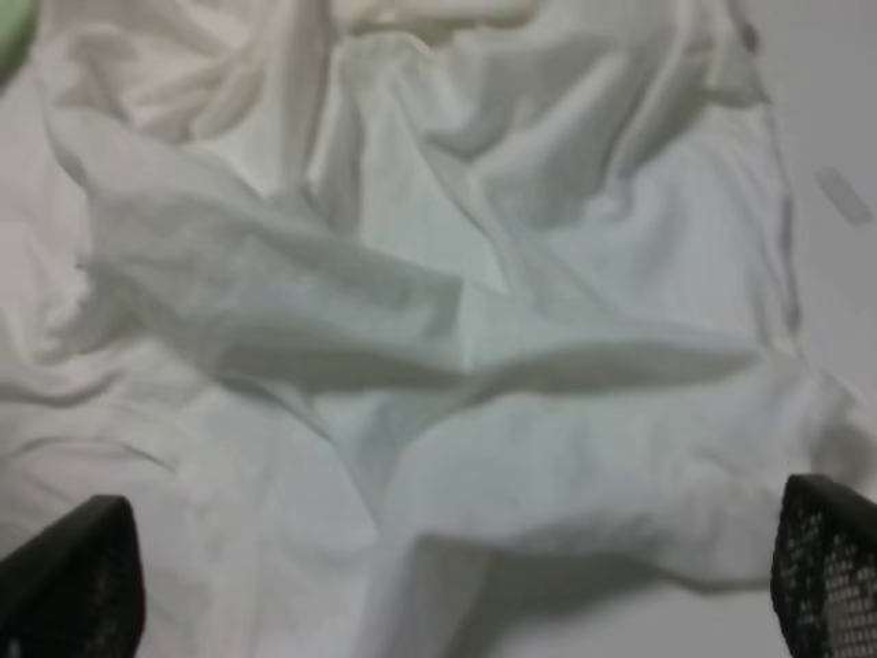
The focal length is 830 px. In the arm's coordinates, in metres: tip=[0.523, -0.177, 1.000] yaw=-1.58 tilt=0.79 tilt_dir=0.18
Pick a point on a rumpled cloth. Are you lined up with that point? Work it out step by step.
Rumpled cloth: at (452, 314)
Spot straight below the gripper: (541, 621)
Error right in the image ≈ -0.030 m
Error up in the image ≈ 0.127 m
Image right, in the arm's axes = (cos(yaw), sin(yaw)) = (cos(-1.58), sin(-1.58)) = (-0.009, -1.000)
Image up, in the arm's axes = (-sin(yaw), cos(yaw)) = (1.000, -0.009)
Move = error right × image right + error up × image up = -0.030 × (-0.009, -1.000) + 0.127 × (1.000, -0.009) = (0.127, 0.029) m
Target = tip + move = (0.523, -0.177) + (0.127, 0.029) = (0.650, -0.148) m
Distance to move = √(0.127² + 0.029²) = 0.130 m
Lined up (within 0.02 m)? 0.130 ≥ 0.02, so no
